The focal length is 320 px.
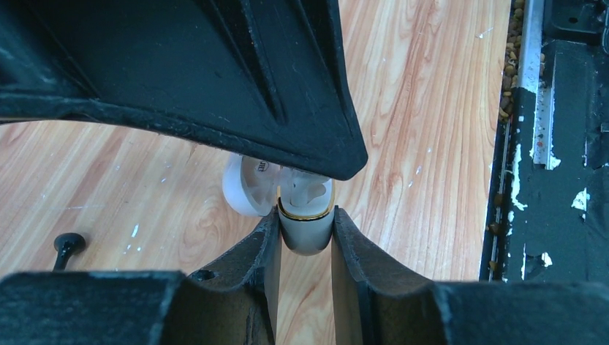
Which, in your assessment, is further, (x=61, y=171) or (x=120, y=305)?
(x=61, y=171)

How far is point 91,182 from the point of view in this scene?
0.23 m

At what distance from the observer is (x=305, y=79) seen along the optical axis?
84 mm

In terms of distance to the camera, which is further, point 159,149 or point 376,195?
point 159,149

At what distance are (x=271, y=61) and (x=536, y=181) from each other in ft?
0.62

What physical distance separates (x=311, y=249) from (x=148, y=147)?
0.561 ft

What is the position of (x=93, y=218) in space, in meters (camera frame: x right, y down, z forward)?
(-0.145, 0.032, 0.218)

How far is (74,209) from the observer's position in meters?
0.22

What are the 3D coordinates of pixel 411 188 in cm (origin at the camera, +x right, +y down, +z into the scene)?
(6.7, 1.0, 19.6)

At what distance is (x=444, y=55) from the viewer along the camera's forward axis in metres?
0.24

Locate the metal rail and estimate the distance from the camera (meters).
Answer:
(542, 107), 0.208 meters

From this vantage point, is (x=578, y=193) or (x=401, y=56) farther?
(x=401, y=56)

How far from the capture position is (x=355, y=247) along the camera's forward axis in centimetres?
9.7

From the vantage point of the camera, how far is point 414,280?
71 millimetres

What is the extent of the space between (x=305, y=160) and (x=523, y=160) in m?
0.17

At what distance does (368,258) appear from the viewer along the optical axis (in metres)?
0.09

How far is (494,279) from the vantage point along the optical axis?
0.17 meters

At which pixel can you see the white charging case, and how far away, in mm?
(305, 234), 119 mm

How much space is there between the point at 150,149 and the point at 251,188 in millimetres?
152
